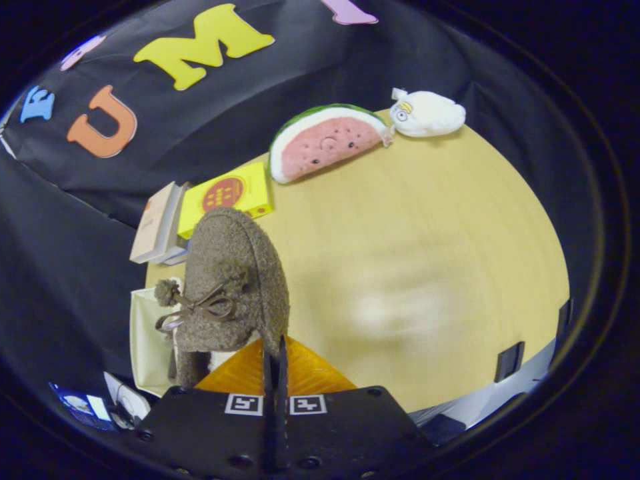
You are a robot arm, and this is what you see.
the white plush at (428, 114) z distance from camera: 34.8 centimetres
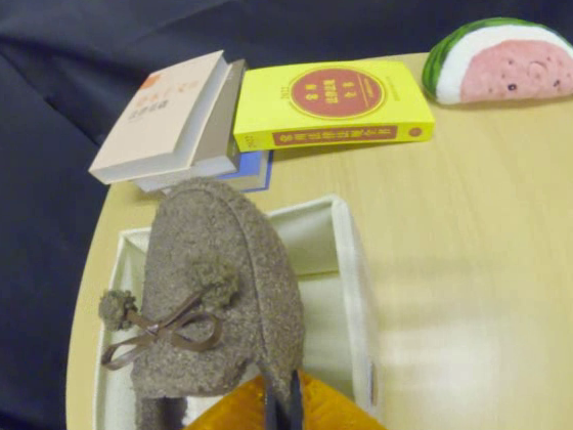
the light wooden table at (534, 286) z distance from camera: 25.8 centimetres
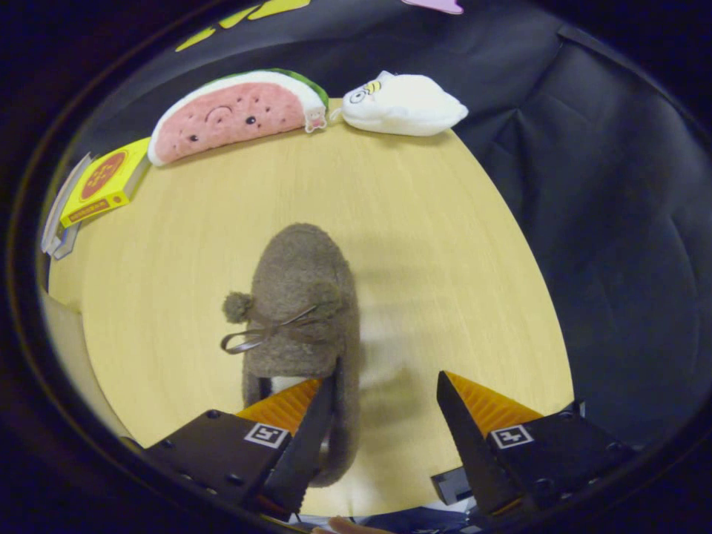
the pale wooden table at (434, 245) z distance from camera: 25.1 centimetres
